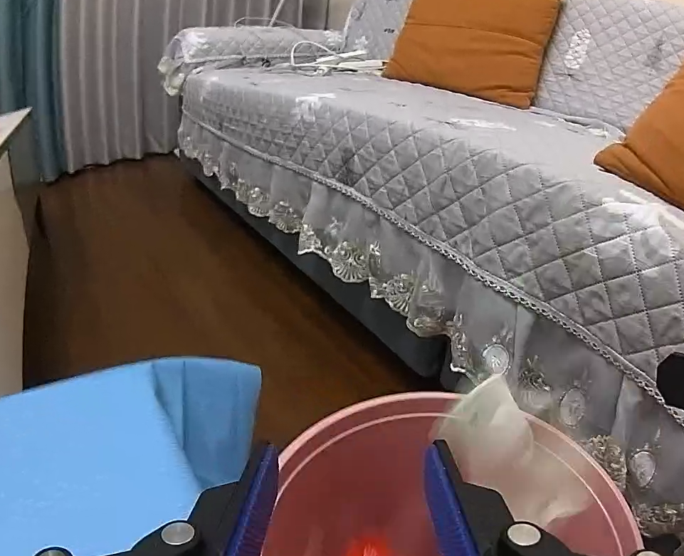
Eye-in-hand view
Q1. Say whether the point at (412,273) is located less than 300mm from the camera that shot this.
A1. No.

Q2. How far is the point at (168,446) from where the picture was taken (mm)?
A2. 209mm.

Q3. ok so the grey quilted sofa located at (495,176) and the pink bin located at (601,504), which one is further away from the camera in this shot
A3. The grey quilted sofa.

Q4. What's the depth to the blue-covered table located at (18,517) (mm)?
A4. 150mm.

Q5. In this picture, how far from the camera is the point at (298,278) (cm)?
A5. 98.7cm.

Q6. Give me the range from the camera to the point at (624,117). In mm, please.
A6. 823mm.

